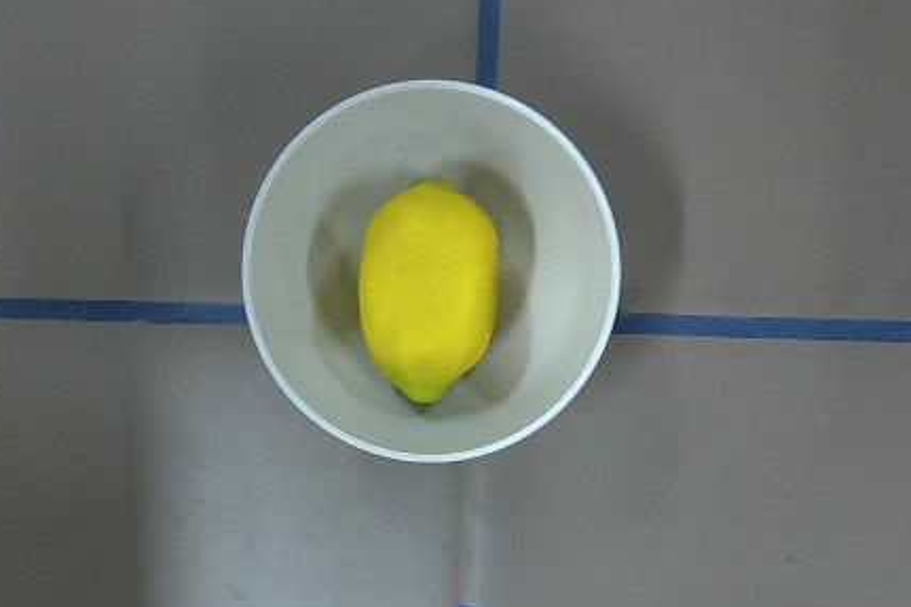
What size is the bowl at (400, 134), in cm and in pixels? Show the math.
Actual size ≈ 15.1 cm
Opposite edges: (432, 81), (432, 462)
Size in pixels = 462 - 81 = 381 px
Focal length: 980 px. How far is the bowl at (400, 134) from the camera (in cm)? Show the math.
Depth = focal length × actual size / size in pixels = 980 × 15.1 / 381 = 38.8 cm
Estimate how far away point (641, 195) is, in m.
0.455
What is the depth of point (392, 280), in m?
0.405
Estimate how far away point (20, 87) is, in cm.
45.9
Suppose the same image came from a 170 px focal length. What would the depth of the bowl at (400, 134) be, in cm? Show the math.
Depth = focal length × actual size / size in pixels = 170 × 15.1 / 381 = 6.7 cm
